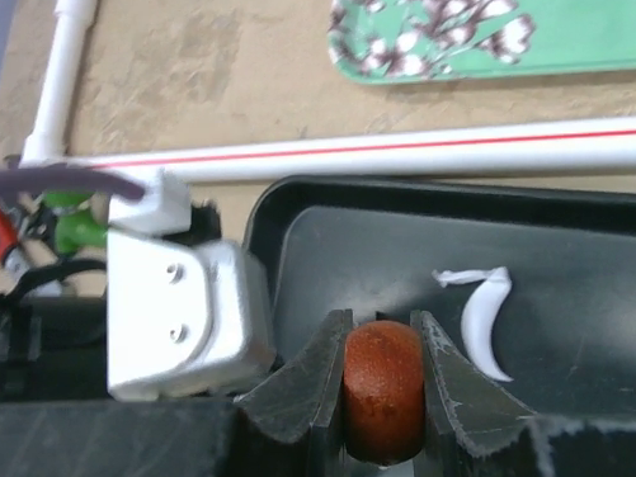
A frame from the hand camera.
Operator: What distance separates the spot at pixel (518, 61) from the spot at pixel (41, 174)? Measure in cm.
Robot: That's roughly 25.5 cm.
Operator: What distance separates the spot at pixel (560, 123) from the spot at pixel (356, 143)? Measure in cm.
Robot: That's roughly 12.0 cm.
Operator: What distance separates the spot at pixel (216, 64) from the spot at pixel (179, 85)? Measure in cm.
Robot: That's roughly 4.3 cm.
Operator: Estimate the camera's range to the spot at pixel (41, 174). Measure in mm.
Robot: That's 139 mm.
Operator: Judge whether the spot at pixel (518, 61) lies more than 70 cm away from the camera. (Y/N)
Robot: N
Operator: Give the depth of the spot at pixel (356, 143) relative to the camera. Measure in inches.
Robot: It's about 13.0 in away.
